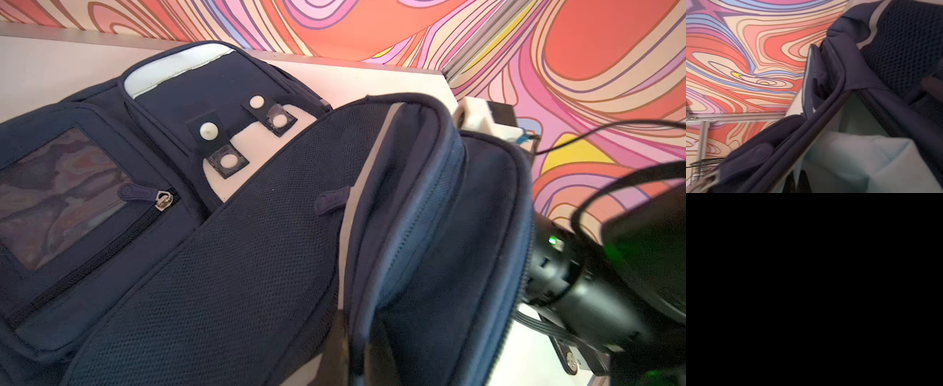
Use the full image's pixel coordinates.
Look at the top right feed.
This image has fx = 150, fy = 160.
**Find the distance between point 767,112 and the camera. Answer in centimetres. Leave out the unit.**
76.4

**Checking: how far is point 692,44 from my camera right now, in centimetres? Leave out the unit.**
35.6

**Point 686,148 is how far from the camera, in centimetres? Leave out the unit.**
60.3

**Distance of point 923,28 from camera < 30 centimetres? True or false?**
true

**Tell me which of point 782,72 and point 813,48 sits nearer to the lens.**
point 813,48

